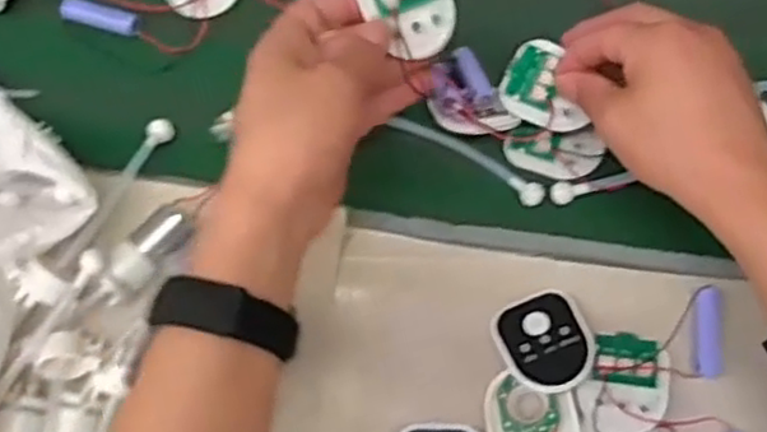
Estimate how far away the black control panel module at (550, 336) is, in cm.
45.9
